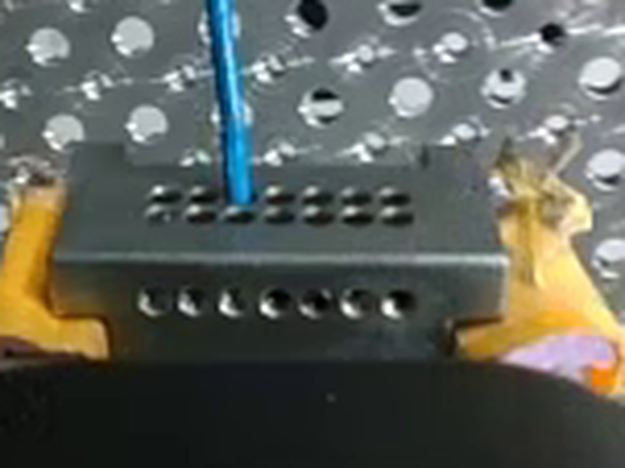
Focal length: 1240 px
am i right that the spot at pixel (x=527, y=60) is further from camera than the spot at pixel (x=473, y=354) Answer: yes
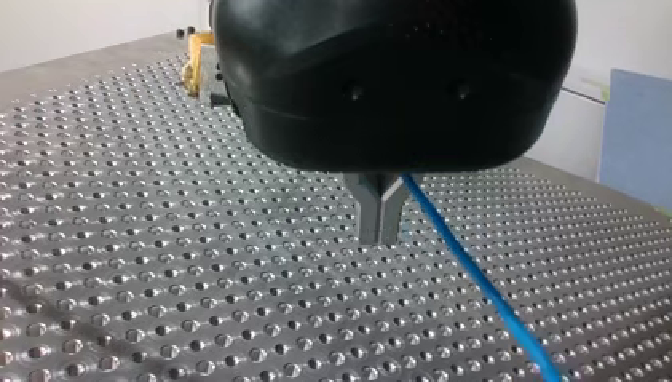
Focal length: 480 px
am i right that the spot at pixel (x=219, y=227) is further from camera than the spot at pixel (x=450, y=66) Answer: yes
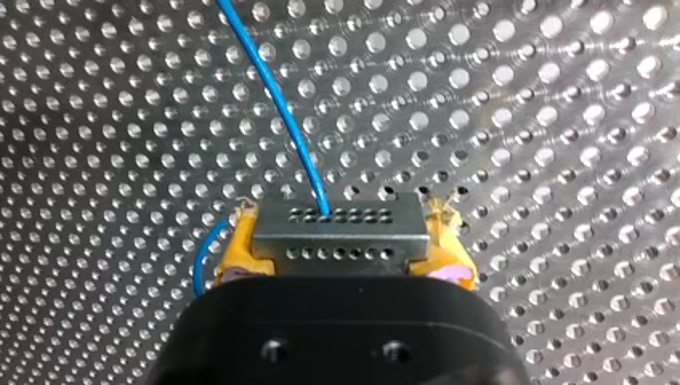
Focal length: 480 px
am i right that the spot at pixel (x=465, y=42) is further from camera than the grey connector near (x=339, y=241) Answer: yes
